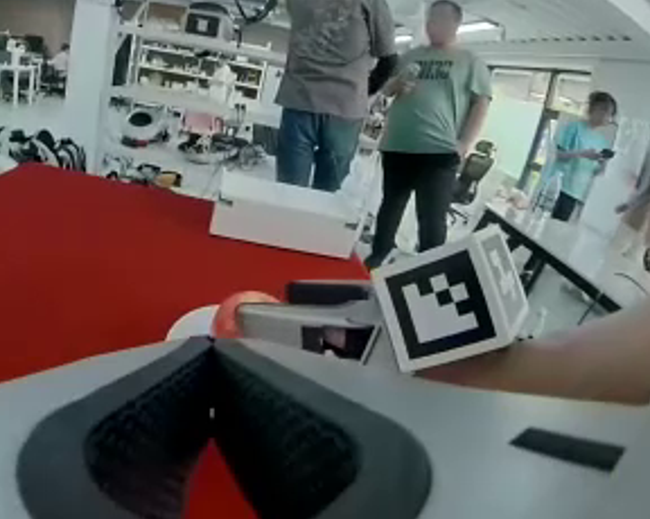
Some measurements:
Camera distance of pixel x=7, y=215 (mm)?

363

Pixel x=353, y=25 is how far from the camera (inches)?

48.2

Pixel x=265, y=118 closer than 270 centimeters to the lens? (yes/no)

yes

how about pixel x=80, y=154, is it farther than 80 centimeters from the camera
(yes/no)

yes

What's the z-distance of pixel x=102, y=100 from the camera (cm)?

171.7

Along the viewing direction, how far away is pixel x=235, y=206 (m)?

0.536

